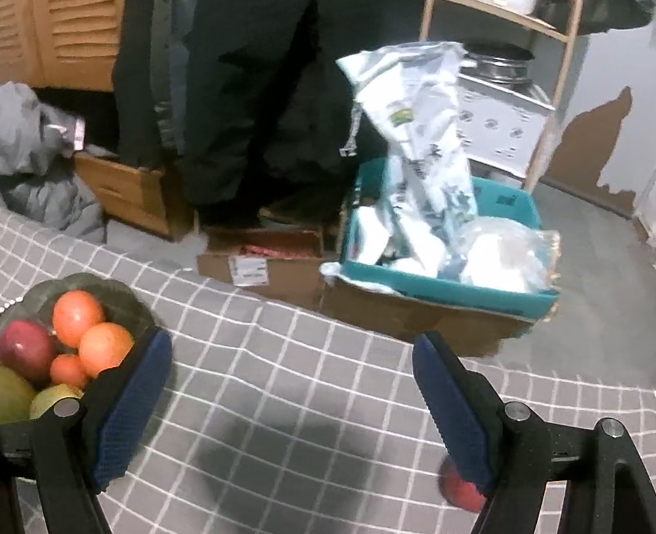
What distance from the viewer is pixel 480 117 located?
626 mm

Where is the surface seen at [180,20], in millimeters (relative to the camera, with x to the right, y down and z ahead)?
(-214, -367, 434)

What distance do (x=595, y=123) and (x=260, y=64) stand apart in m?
1.494

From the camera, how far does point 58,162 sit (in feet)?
2.574

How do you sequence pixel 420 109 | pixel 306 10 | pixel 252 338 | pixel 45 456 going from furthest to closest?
1. pixel 420 109
2. pixel 306 10
3. pixel 252 338
4. pixel 45 456

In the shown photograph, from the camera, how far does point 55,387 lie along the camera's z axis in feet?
0.872

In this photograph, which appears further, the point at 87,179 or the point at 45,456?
the point at 87,179

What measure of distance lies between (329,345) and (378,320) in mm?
218

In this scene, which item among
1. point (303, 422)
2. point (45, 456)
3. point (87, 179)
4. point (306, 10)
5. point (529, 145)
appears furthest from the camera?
point (87, 179)

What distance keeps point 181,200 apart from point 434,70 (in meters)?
0.683

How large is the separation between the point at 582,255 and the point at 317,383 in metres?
1.281

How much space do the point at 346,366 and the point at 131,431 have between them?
0.315 m

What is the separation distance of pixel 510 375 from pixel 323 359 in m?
0.212

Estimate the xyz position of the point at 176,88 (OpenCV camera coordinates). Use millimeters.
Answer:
(-237, -282, 504)

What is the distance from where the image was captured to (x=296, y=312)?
399 millimetres

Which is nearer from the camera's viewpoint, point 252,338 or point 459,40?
point 252,338

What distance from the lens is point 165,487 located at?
25.8 centimetres

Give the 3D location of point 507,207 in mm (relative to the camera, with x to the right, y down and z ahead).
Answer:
(366, -113, 683)

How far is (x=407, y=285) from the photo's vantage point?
0.518m

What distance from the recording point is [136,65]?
1.667 feet

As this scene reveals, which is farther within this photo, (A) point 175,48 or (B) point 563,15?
(B) point 563,15

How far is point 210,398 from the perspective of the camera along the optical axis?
1.055 feet

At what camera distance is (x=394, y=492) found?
12.00 inches
